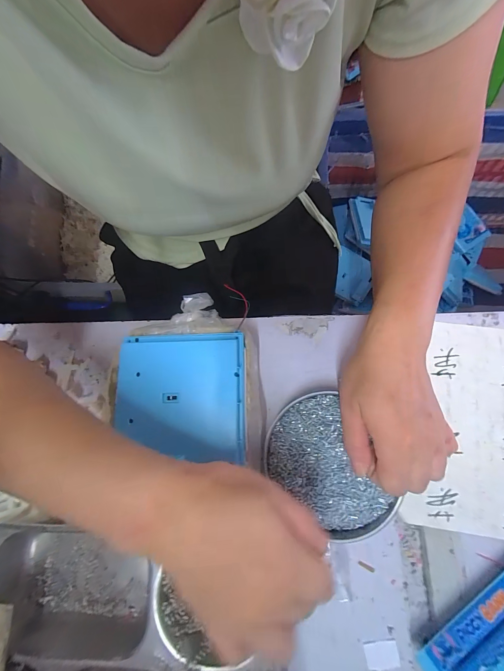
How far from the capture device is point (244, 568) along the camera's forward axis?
0.497 ft

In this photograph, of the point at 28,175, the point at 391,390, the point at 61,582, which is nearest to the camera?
the point at 391,390

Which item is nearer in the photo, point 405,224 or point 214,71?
point 214,71

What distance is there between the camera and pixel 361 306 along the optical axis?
85.6cm

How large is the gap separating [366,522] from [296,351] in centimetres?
18.2

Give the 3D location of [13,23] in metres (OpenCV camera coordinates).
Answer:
(-0.119, -0.157, 0.134)

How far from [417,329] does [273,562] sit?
203mm

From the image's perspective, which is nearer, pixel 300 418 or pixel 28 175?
pixel 300 418

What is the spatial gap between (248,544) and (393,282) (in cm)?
22.8

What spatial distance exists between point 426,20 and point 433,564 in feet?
1.421

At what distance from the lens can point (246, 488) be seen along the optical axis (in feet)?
0.577

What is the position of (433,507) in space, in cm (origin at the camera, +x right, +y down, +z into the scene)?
(18.1, 17.2, 26.6)

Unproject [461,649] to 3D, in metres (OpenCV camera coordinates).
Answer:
(0.174, 0.261, 0.222)

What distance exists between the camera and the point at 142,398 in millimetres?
263

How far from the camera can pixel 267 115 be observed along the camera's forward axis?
198mm

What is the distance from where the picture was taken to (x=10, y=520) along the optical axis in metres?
0.270

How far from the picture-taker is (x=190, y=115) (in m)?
0.187

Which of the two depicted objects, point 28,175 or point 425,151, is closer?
point 425,151

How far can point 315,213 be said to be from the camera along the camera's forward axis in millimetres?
437

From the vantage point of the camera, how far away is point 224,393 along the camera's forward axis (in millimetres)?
259

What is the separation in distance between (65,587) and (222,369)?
27.8 centimetres

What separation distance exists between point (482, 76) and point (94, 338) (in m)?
0.459

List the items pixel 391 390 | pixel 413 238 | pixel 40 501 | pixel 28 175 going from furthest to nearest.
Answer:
pixel 28 175 → pixel 413 238 → pixel 391 390 → pixel 40 501
